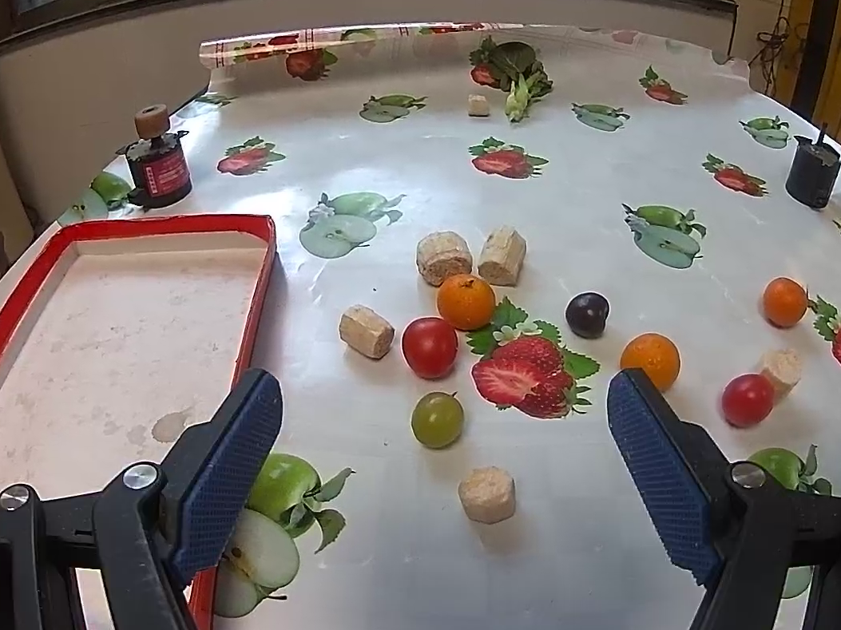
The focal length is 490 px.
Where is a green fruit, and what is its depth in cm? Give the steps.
Location: (438, 415)
Endpoints: (411, 420), (462, 420)
Apparent size = 462 - 411 = 51 px
Physical size ≈ 2.5 cm
Depth = focal length × physical size / apparent size = 490 × 2.5 / 51 = 24.0 cm
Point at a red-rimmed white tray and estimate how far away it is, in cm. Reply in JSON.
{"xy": [123, 336], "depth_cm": 27.7}
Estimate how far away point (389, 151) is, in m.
0.497
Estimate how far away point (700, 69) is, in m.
0.701
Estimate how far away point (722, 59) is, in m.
0.696
